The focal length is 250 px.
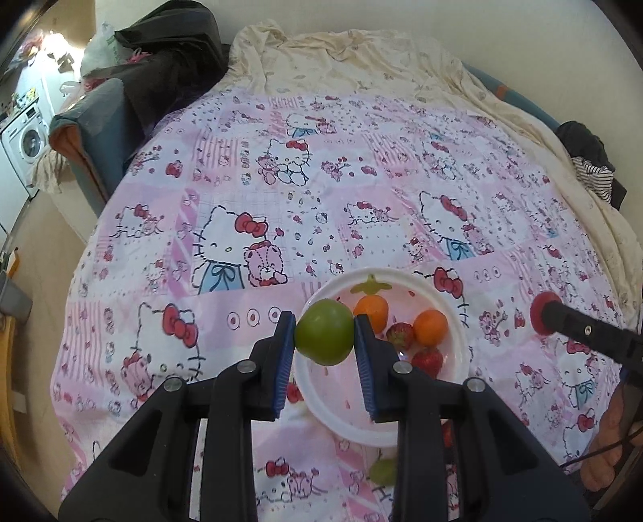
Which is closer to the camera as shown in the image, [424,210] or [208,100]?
[424,210]

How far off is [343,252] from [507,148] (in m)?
0.745

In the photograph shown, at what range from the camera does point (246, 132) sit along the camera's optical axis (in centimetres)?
43.3

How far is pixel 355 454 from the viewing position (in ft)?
0.601

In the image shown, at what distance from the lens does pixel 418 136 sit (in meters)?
0.496

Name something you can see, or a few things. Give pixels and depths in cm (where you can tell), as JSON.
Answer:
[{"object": "green apple", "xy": [324, 337], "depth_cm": 10.5}, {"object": "pink Hello Kitty bedspread", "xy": [281, 193], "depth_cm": 35.0}, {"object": "cream blanket", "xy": [361, 60], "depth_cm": 89.7}, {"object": "washing machine", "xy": [24, 141]}, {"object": "white plate", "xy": [335, 395], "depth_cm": 21.9}]

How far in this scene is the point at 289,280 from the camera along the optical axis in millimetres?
266

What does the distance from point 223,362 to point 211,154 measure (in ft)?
1.059

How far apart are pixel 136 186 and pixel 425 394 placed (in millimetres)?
384

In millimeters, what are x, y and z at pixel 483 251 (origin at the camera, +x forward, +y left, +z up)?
(329, -250, 10)

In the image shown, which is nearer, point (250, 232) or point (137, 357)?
point (137, 357)

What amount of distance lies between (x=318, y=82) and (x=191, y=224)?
0.748 metres

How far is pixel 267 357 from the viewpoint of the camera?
0.084m

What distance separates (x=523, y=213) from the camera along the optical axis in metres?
0.404

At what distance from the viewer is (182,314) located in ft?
0.717

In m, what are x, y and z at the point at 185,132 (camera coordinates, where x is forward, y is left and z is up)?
(0.337, 0.237, 0.215)

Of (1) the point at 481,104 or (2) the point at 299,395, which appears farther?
(1) the point at 481,104

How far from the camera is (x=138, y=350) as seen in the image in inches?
7.49
